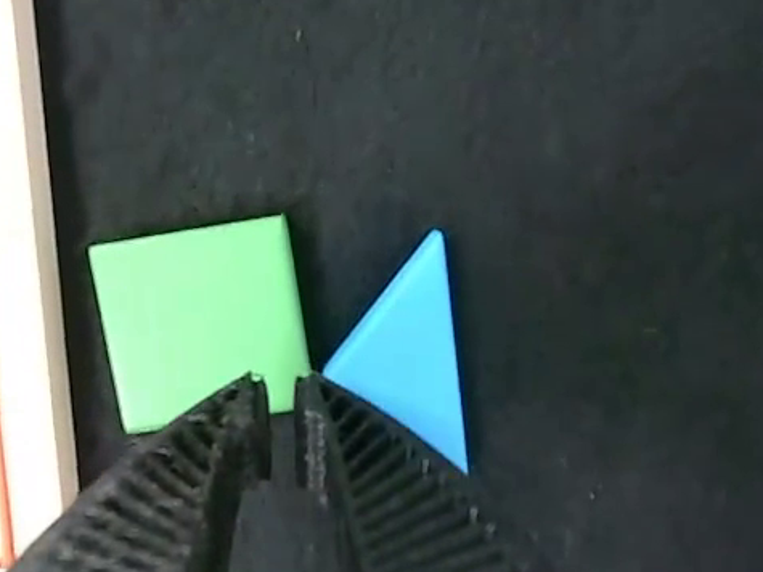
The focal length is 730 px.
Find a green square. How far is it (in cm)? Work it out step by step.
Location: (198, 304)
Endpoints: (106, 341), (299, 310)
Size in pixels = √((299 - 106)² + (341 - 310)²) = 195 px
Actual size ≈ 3.7 cm
Distance = focal length × actual size / size in pixels = 730 × 3.7 / 195 = 13.9 cm
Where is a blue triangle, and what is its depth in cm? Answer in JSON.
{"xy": [394, 360], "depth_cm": 13.5}
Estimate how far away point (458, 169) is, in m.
0.138
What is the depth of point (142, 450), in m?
0.108
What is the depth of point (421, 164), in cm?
13.8
